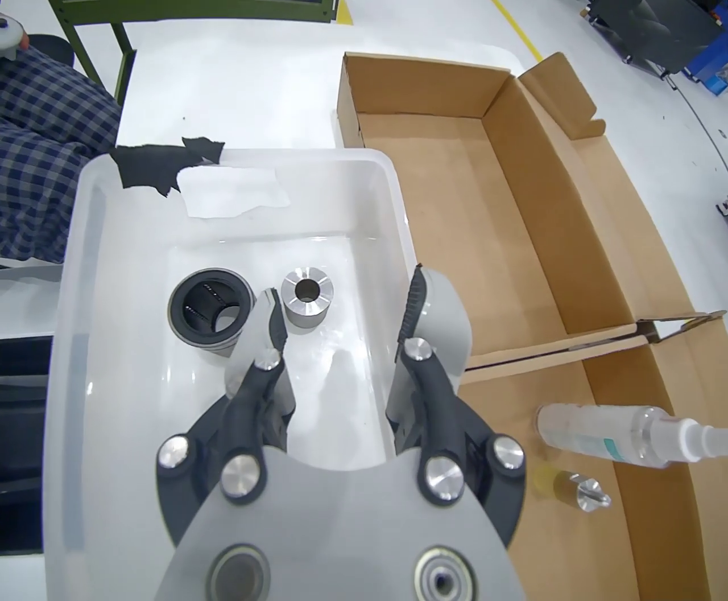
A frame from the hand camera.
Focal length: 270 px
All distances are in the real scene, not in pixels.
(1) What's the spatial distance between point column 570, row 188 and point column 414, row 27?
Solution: Approximately 1.98 m.
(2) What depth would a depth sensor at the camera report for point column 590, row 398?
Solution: Depth: 0.26 m.
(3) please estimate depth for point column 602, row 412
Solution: It's roughly 0.19 m from the lens.
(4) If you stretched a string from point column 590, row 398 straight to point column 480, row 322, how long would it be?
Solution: Approximately 0.14 m.
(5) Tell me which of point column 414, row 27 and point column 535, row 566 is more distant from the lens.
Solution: I'd go with point column 414, row 27.
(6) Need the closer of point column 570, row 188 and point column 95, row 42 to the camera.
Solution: Point column 570, row 188 is in front.
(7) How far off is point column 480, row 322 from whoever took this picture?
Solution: The camera is 0.27 m from point column 480, row 322.
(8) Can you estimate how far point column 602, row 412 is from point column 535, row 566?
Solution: Roughly 0.14 m in a straight line.
